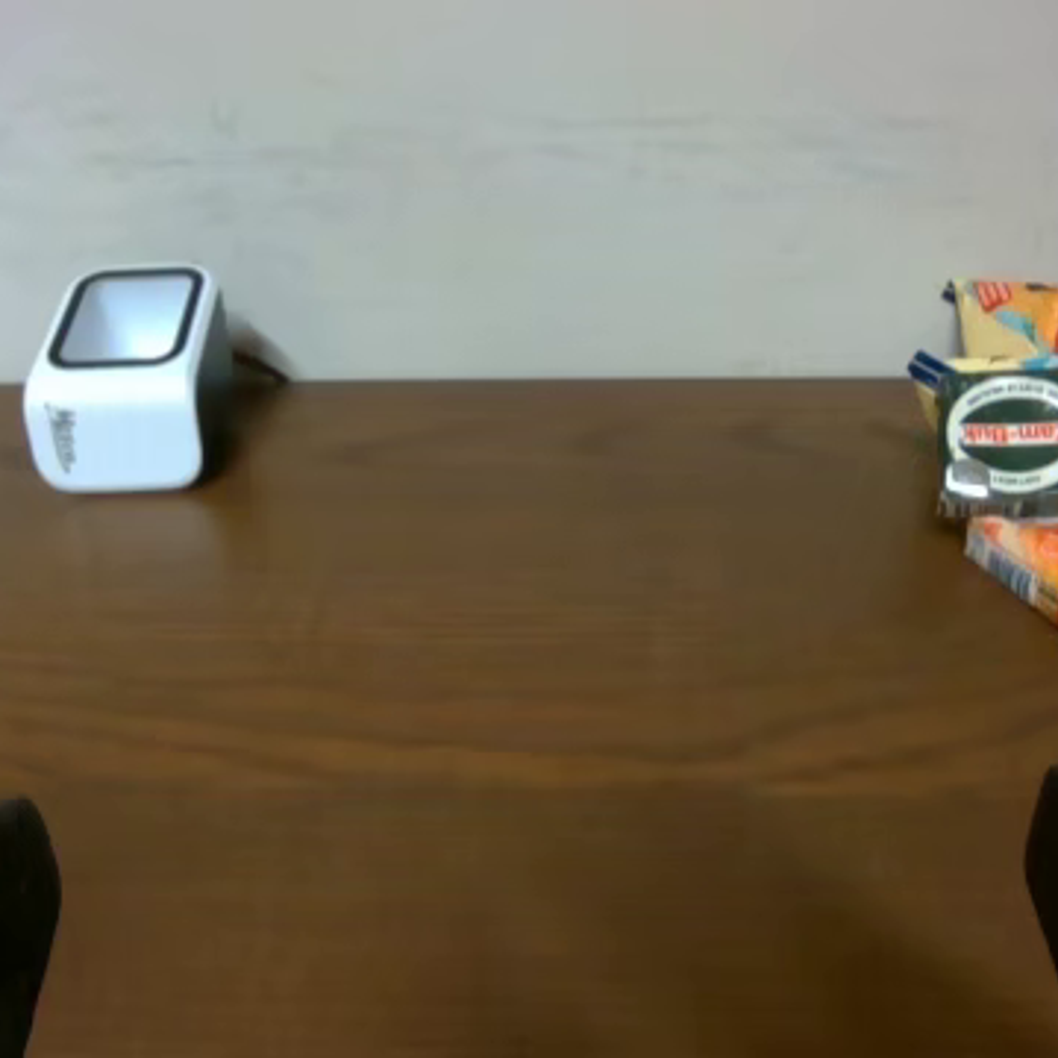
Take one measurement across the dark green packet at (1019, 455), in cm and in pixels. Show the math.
Real size ≈ 6.6 cm
Endpoints: (1019, 371), (1019, 515)
Size in pixels = 515 - 371 = 144 px
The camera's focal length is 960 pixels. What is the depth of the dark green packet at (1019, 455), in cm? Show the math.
Depth = focal length · real size / size in pixels = 960 · 6.6 / 144 = 44.0 cm
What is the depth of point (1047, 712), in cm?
34.7
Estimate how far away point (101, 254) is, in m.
0.586
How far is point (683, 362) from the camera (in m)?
0.608
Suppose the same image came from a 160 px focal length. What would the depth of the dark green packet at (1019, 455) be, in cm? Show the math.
Depth = focal length · real size / size in pixels = 160 · 6.6 / 144 = 7.3 cm
